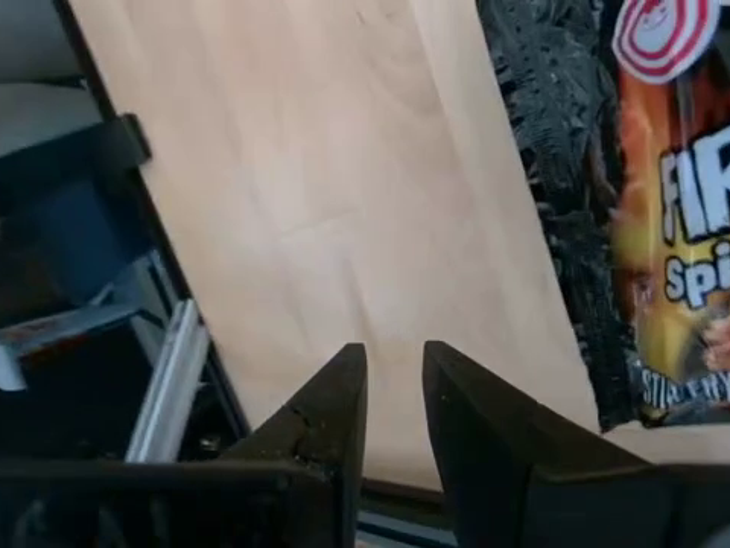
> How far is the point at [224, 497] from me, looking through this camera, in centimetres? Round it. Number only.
3
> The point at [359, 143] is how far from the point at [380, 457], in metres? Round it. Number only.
0.14
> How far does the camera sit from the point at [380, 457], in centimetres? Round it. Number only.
22
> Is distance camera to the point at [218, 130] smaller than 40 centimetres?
Yes
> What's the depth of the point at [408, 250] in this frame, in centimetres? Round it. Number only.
17
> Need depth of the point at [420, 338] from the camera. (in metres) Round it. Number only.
0.18
